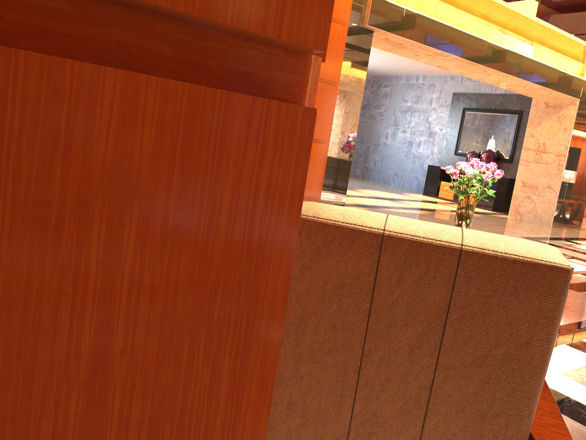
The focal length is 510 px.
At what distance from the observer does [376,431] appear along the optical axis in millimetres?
1069

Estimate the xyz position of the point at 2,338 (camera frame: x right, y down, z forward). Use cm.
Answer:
(-20, 9, 35)

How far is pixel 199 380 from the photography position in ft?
1.45

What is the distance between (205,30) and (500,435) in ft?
3.18

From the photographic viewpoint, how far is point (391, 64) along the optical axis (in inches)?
563

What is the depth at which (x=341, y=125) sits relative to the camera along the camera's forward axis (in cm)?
718

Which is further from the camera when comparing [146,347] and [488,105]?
[488,105]

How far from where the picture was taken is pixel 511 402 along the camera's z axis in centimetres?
98

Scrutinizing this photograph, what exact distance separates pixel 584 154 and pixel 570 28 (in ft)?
14.8

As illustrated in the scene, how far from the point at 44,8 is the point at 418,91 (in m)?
16.0

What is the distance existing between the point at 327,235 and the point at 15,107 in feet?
2.41

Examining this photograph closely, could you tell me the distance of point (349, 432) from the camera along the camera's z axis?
42.7 inches

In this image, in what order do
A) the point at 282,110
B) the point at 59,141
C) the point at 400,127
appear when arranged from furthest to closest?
the point at 400,127
the point at 282,110
the point at 59,141

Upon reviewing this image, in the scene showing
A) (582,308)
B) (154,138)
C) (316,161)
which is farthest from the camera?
(316,161)

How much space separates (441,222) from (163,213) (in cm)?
892

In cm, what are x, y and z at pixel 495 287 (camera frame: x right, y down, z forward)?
(37, 16, 94)

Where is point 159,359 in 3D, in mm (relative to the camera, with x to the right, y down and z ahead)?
(-109, 131, 416)

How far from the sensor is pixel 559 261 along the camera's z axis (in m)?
0.91

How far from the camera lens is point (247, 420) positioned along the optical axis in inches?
19.0

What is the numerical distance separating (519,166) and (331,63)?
678 centimetres

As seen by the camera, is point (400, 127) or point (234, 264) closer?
point (234, 264)

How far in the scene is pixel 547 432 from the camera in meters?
1.04

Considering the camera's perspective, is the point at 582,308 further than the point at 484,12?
No
